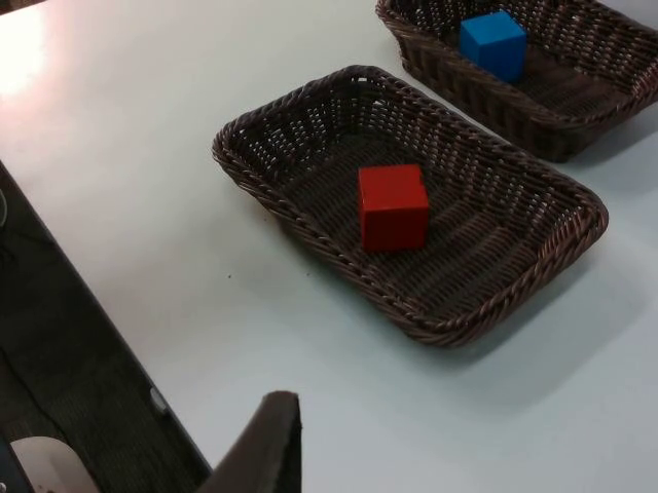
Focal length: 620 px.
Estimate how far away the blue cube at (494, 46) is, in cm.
62.0
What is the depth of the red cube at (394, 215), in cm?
50.2
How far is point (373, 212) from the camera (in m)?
0.478
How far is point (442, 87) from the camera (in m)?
0.657
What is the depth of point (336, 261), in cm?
45.8
